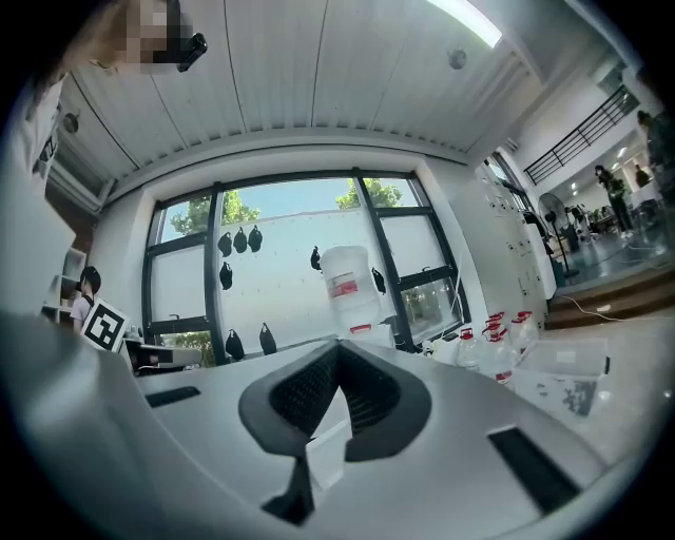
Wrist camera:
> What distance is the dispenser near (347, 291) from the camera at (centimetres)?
around 78.2 cm
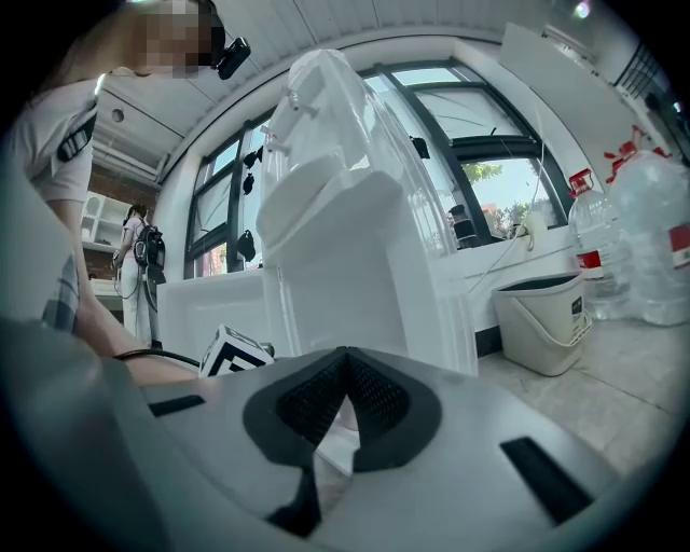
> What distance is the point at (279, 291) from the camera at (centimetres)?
around 31.9 cm
